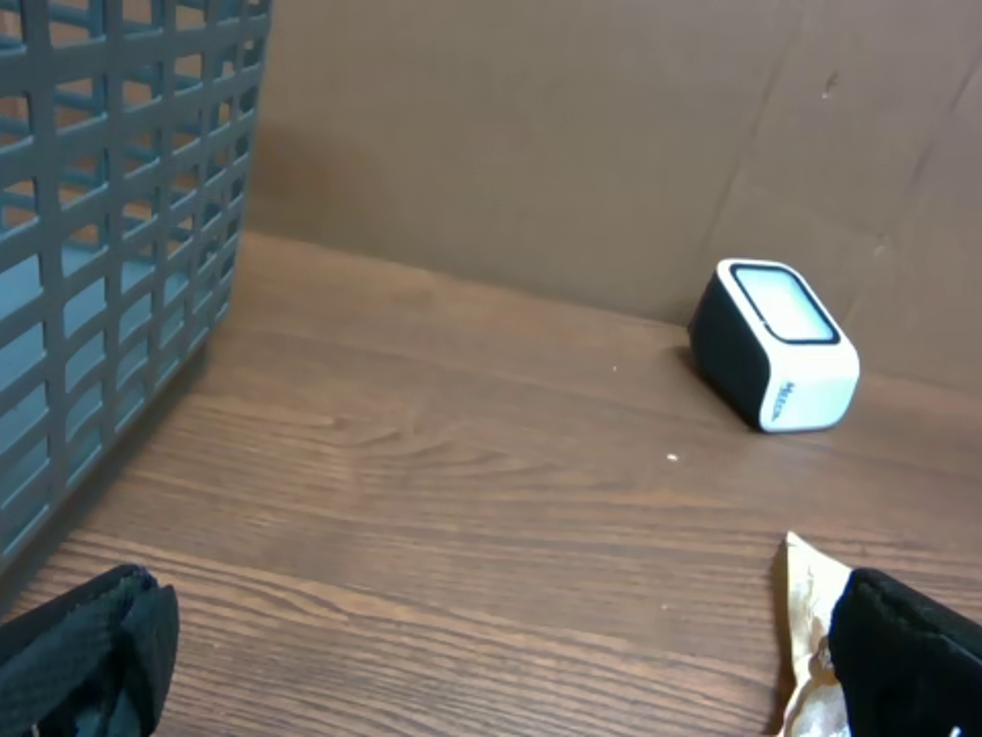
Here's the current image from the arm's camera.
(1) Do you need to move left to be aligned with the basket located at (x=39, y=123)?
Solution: yes
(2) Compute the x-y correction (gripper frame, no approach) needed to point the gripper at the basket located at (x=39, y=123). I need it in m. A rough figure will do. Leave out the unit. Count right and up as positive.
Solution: [-0.12, 0.05]
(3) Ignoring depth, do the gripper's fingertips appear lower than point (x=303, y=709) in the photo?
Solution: no
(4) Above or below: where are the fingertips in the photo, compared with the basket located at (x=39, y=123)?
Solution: below
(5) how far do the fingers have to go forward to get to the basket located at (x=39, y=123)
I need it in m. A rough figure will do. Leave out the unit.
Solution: 0.12
